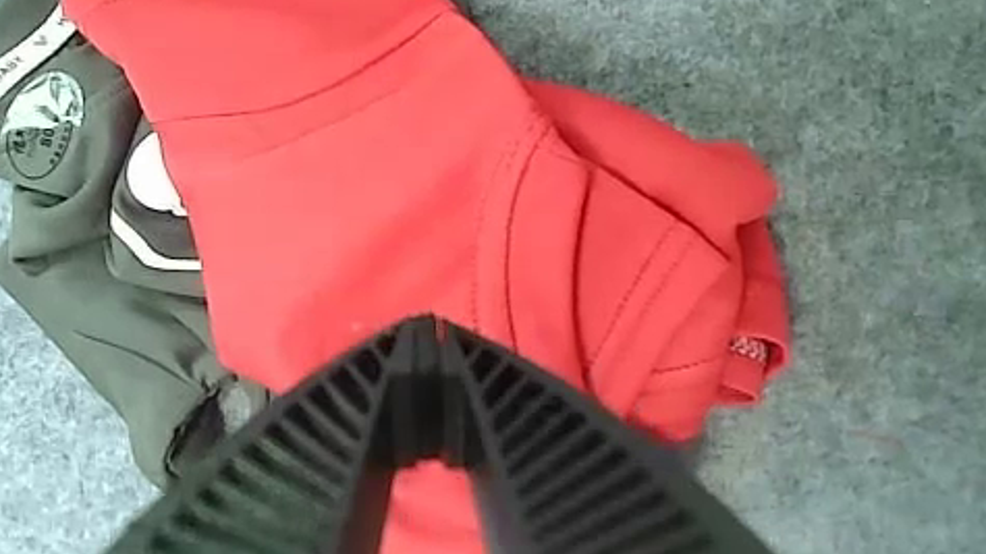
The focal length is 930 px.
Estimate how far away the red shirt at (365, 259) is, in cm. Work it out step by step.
Real size: about 10.5 cm
Edge pixels: (275, 389), (504, 63)
Size in the image = sqrt((504 - 275)^2 + (389 - 63)^2) = 398 px
Depth = focal length * real size / size in the image = 930 * 10.5 / 398 = 24.5 cm
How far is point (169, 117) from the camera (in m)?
0.28
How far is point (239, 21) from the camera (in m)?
0.28
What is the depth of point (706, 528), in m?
0.08
